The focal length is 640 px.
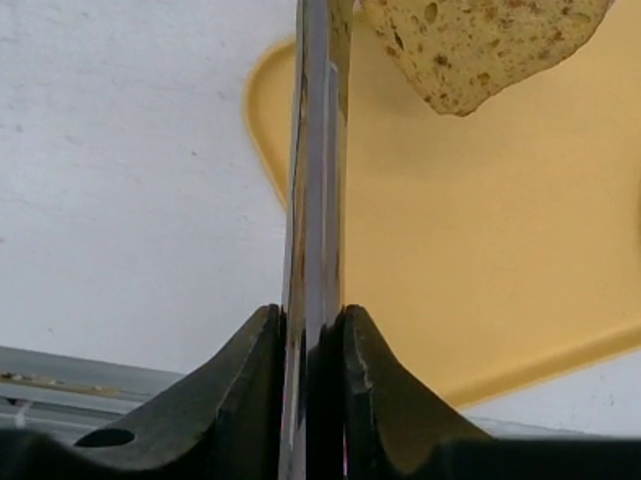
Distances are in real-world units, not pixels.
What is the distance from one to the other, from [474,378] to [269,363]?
274 mm

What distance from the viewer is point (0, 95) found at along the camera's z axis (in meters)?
0.341

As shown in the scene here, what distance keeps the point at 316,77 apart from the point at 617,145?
229 mm

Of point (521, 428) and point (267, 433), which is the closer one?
point (267, 433)

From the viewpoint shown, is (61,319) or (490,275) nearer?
(490,275)

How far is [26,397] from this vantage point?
0.404 metres

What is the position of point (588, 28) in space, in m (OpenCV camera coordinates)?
(0.083, -0.065, 0.194)

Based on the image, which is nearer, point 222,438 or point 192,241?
point 222,438

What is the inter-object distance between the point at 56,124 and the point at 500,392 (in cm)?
28.5

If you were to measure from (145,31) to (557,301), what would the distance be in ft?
0.851

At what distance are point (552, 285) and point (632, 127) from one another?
91 mm

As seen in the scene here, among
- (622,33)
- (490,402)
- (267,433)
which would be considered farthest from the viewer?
(490,402)

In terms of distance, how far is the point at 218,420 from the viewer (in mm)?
81

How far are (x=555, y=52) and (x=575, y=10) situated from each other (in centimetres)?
1.4

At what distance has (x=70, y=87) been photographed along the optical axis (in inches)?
13.26

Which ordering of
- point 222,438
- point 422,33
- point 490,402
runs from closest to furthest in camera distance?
point 222,438 < point 422,33 < point 490,402

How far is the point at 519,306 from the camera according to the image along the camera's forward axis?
347mm

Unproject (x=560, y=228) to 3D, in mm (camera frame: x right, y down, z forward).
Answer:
(127, -6, 333)

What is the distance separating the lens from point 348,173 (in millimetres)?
332

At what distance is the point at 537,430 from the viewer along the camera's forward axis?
37.5cm

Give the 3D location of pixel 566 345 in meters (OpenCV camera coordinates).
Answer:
(0.139, 0.059, 0.353)

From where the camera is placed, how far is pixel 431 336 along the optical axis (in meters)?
0.357

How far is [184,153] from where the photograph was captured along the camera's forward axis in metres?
0.342
